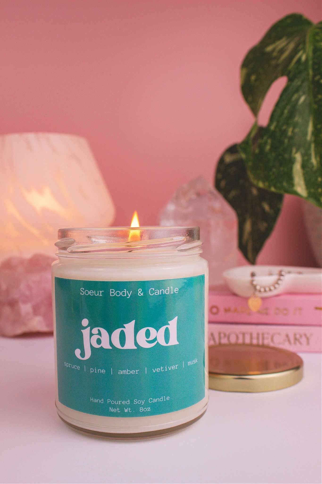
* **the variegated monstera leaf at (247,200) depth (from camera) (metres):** 0.55
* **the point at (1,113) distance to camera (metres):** 0.58
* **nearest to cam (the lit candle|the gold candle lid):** lit candle
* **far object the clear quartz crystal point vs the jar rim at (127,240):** clear quartz crystal point
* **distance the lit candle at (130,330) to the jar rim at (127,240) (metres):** 0.04
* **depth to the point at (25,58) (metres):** 0.58
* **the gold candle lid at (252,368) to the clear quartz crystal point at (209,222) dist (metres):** 0.18
